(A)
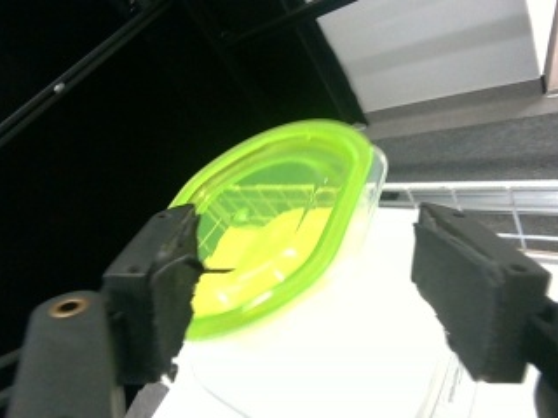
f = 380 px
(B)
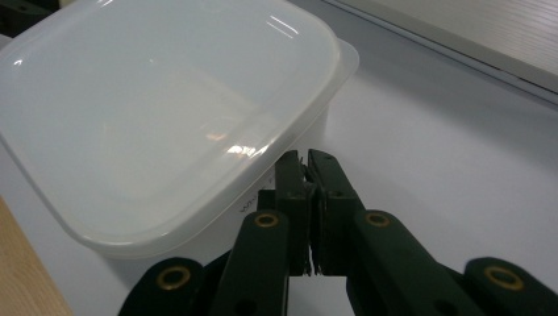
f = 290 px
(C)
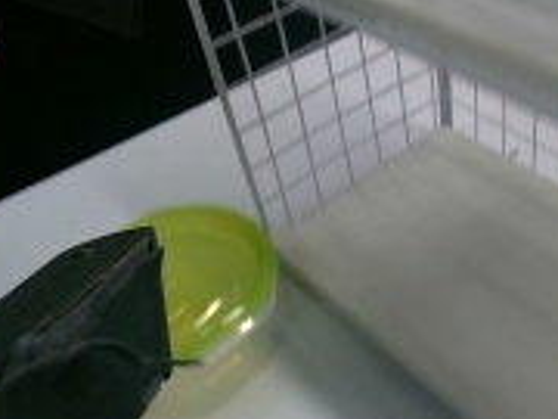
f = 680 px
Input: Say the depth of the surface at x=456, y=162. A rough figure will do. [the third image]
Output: 0.4 metres
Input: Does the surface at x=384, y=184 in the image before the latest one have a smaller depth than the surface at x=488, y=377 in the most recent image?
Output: yes
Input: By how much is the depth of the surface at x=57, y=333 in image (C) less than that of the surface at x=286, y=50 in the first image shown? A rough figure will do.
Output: 1.2 metres
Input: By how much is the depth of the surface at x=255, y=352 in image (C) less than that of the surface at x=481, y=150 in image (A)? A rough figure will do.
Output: 1.1 metres
